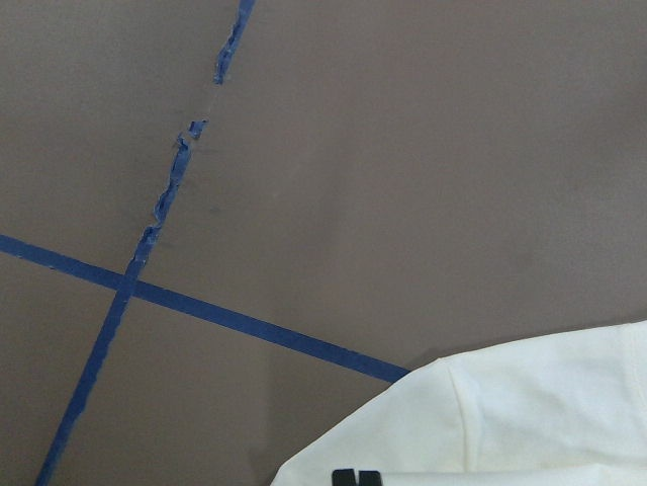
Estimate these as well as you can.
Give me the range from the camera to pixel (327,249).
28.4 centimetres
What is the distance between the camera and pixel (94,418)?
26.4 centimetres
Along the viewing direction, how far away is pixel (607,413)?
25.7 centimetres
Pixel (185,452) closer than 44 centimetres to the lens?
yep
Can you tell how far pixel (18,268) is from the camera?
28.6 centimetres
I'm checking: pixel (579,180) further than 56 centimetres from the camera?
nope
